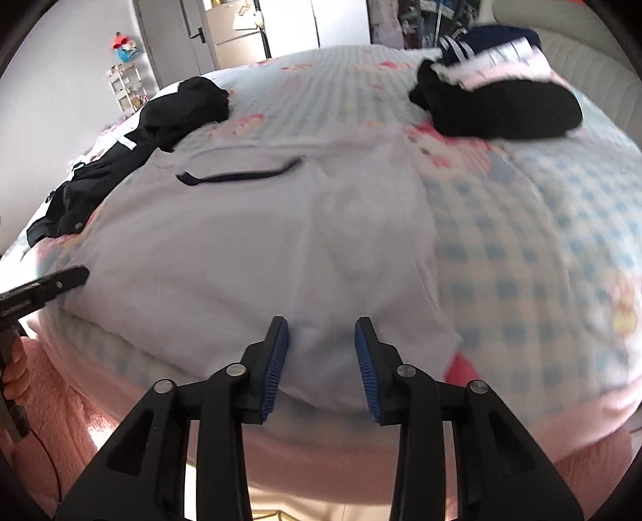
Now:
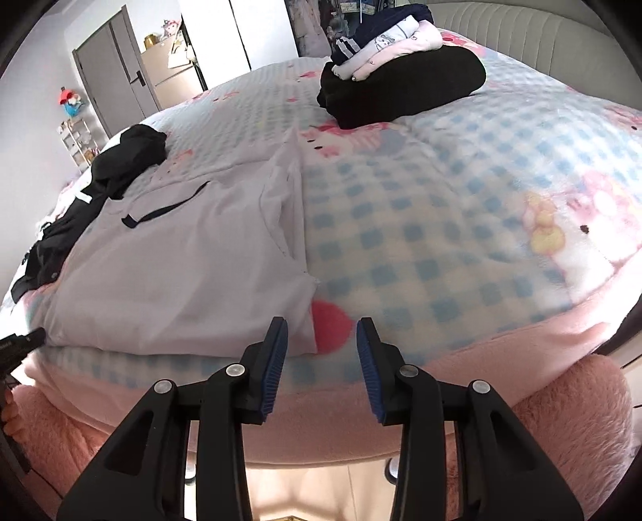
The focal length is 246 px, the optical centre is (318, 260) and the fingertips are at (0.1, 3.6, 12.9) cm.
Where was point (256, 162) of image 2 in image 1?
[359, 149]
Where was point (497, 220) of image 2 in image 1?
[592, 289]
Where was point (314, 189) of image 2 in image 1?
[438, 205]
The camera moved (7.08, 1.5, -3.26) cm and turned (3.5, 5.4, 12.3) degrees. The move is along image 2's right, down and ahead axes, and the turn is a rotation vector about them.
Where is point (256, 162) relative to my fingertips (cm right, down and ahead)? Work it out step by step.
Same point in image 1: (359, 149)
Lens distortion: too large to triangulate
Depth by eye ≈ 27.4 cm
Right of the camera ≈ -7.5 cm
Down from the camera ≈ -11.9 cm
From the fingertips = (right, down, depth) − fingertips = (-7.5, -11.9, 27.4) − (0.1, 3.6, 12.9) = (-7.6, -15.5, 14.5) cm
Would the fingertips close on that exact spot? no
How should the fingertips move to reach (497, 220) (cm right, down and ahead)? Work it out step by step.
Same point in image 1: (592, 289)
Lens distortion: too large to triangulate
Depth by eye ≈ 15.1 cm
Right of the camera ≈ 13.8 cm
Down from the camera ≈ -3.1 cm
From the fingertips = (right, down, depth) − fingertips = (13.8, -3.1, 15.1) − (0.1, 3.6, 12.9) = (13.7, -6.7, 2.2) cm
Would the fingertips close on that exact spot? no
